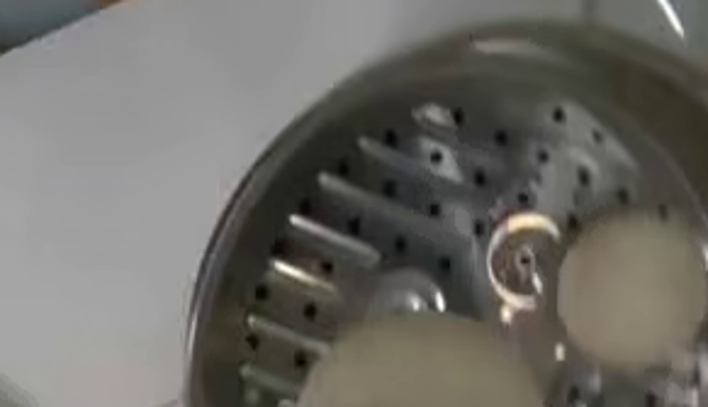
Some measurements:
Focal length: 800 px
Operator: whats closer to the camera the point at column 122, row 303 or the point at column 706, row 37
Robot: point at column 122, row 303
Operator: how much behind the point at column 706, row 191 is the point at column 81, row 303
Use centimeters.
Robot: 11.7
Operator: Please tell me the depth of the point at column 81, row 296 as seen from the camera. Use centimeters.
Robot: 48.8
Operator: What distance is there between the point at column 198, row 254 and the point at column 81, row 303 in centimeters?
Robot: 7.6
